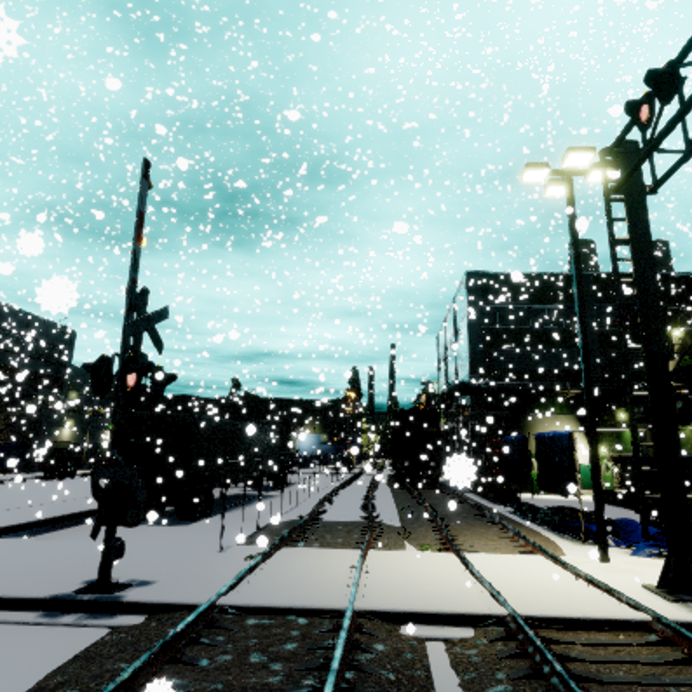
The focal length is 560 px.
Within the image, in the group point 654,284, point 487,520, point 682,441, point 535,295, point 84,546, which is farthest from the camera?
point 535,295

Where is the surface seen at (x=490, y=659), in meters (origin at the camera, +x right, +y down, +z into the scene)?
(1.84, 3.88, 7.49)

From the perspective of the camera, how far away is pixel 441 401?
44.8 m

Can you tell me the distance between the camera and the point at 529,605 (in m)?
9.32

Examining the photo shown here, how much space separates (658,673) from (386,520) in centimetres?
1378

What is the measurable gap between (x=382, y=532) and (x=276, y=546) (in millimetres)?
4476

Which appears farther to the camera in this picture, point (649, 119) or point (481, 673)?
point (649, 119)

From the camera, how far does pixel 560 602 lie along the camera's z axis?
377 inches

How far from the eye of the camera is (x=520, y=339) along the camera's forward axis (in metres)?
39.1

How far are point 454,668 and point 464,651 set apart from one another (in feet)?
1.90

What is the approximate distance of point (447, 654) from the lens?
7899mm

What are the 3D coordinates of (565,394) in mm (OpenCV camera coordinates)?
(14558, 3018, 36948)

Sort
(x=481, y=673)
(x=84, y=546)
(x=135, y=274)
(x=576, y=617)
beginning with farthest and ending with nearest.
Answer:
1. (x=84, y=546)
2. (x=135, y=274)
3. (x=576, y=617)
4. (x=481, y=673)

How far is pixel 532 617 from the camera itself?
875 cm

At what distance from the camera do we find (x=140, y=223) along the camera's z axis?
33.7 ft

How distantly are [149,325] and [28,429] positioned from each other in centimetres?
4352

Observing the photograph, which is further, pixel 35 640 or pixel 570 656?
pixel 35 640

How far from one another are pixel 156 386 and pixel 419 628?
6.14 m

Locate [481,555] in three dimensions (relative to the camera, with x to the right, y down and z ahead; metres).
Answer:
(3.25, 4.83, 13.76)

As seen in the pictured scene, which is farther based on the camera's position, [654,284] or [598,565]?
[598,565]

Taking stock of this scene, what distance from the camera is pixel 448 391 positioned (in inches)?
1540

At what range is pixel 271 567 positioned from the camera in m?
11.9

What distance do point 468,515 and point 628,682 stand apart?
15.9 metres
